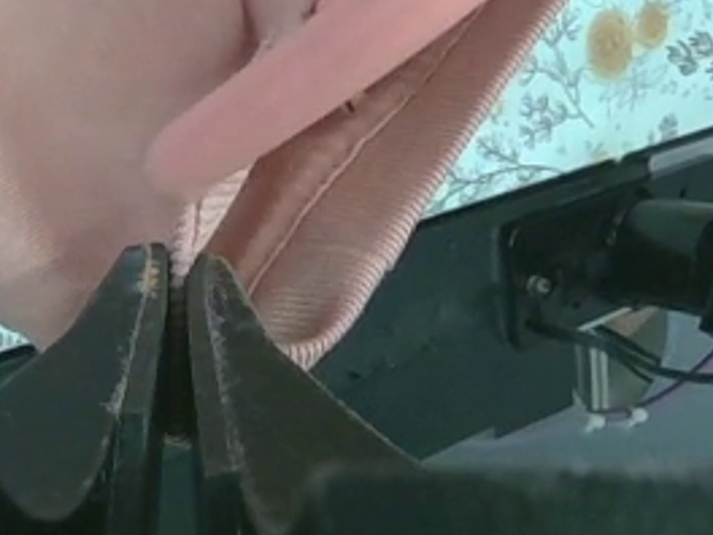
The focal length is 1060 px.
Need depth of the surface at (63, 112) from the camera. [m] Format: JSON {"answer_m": 0.161}
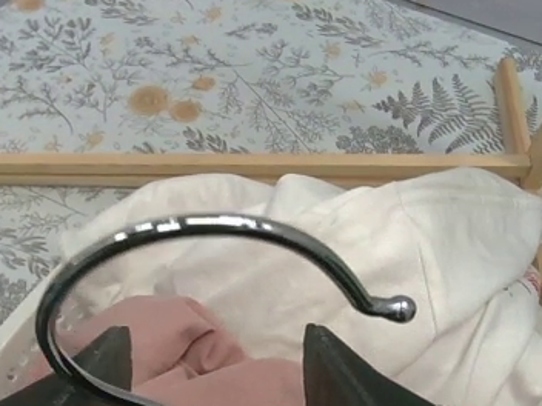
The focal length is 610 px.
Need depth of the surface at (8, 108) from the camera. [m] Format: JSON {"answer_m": 0.587}
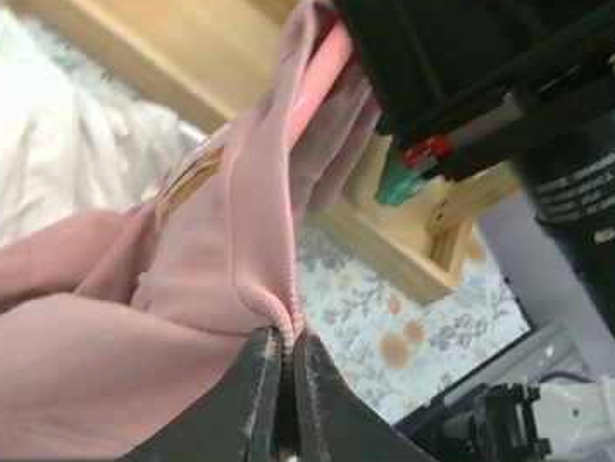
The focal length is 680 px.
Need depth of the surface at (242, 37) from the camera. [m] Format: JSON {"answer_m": 0.790}
